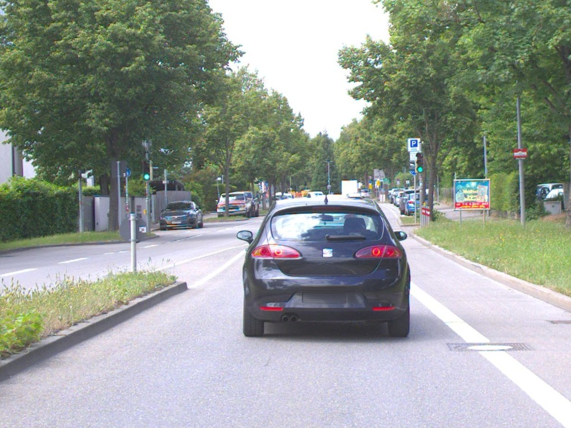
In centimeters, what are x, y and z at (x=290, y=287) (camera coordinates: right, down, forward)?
(5, 70, 1553)

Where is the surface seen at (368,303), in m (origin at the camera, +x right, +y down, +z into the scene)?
(0.80, 0.86, 15.52)

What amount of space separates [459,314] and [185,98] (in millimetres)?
38415

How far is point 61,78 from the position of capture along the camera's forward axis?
5758 cm

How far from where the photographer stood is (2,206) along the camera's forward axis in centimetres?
6624

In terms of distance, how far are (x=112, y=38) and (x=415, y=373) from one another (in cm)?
4350

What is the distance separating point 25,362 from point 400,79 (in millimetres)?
62921

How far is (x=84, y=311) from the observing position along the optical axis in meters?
16.9

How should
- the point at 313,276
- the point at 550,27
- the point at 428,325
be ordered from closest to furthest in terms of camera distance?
the point at 313,276, the point at 428,325, the point at 550,27

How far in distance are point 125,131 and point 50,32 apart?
183 inches

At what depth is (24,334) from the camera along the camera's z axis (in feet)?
44.2

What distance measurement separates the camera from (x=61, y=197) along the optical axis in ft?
229

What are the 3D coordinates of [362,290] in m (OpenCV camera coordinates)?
(0.74, 0.74, 15.49)

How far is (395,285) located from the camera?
15527 millimetres

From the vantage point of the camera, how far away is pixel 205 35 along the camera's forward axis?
59.1 meters

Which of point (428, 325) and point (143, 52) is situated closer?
point (428, 325)

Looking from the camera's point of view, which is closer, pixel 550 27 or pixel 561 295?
pixel 561 295

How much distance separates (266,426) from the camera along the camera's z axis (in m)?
10.6

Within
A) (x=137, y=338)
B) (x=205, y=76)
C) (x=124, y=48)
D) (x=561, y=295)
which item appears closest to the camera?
(x=137, y=338)

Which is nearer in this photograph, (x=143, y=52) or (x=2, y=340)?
(x=2, y=340)

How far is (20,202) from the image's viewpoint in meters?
67.0

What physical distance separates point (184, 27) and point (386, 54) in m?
16.7

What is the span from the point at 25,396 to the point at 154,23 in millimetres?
45116
